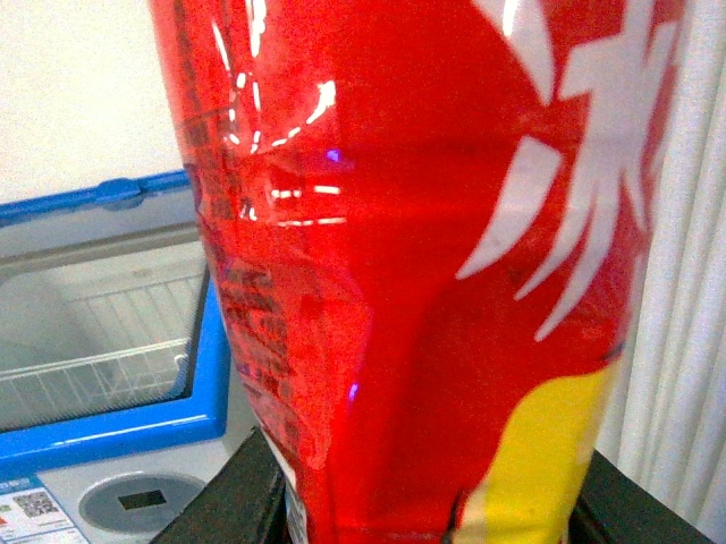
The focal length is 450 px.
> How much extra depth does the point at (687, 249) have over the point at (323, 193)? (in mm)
approx. 301 mm
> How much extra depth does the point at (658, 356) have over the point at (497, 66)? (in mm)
approx. 360 mm
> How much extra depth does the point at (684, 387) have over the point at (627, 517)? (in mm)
approx. 333 mm
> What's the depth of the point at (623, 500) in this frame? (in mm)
approx. 64 mm
